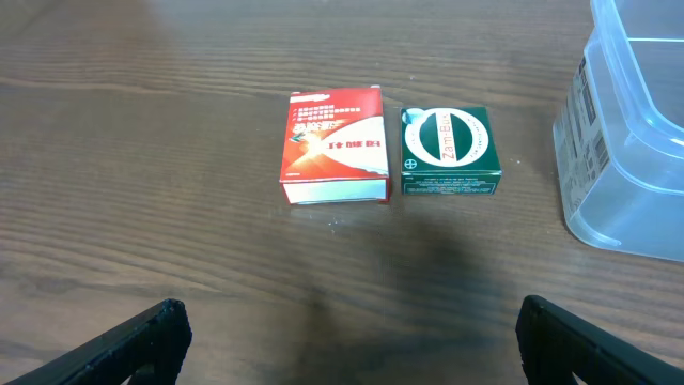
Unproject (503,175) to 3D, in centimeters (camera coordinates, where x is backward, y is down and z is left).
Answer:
(-24.5, -1.2, -11.3)

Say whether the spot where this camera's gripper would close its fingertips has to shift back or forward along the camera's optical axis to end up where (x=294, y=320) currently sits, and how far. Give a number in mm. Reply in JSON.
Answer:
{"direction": "forward", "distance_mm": 106}

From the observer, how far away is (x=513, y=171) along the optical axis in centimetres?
24.6

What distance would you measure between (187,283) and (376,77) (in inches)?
9.18

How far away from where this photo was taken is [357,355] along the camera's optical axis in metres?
0.187

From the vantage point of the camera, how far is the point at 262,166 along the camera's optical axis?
273 mm

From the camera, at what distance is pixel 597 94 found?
6.88 inches

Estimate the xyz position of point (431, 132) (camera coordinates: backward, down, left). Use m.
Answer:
(-0.240, -0.042, -0.060)

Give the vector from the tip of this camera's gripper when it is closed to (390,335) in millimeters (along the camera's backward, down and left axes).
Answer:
(-96, 45, -27)

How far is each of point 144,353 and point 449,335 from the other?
6.17 inches

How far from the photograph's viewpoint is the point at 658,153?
0.141 m

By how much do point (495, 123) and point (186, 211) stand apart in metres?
0.246

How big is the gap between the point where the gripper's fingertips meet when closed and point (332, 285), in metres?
0.119

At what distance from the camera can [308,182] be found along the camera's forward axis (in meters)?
0.227

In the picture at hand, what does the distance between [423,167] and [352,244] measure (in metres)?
0.068

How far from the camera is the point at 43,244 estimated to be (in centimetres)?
25.1

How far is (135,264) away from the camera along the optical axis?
23.4 cm

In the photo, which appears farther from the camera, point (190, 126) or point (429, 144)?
point (190, 126)

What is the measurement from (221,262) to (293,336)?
0.070 metres

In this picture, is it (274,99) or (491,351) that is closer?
(491,351)

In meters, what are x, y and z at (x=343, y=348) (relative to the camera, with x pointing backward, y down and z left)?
(-0.190, 0.085, 0.000)

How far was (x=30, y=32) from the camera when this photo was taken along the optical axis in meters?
0.447

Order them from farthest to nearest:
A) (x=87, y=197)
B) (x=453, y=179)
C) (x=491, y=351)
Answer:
(x=87, y=197), (x=453, y=179), (x=491, y=351)

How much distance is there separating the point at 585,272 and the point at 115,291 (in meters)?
0.290

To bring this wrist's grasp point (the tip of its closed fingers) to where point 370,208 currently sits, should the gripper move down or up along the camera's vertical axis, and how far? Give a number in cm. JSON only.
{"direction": "up", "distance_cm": 2.4}

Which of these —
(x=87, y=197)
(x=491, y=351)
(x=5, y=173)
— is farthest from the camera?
(x=5, y=173)

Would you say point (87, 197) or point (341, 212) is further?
point (87, 197)
